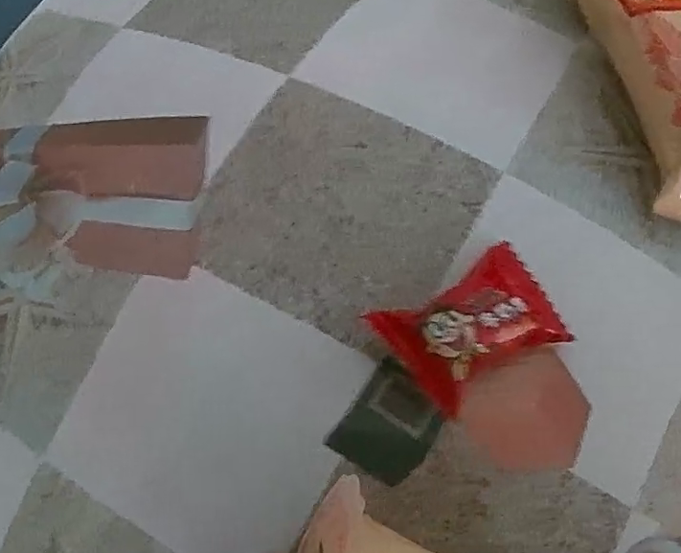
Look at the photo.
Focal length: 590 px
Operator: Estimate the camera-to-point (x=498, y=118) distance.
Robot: I'd say 15.5 cm.
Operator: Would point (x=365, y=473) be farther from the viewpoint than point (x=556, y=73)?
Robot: no
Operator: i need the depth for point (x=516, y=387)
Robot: It's 12.8 cm away.
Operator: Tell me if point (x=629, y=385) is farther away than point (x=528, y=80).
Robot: no
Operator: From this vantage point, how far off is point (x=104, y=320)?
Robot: The depth is 14.0 cm.
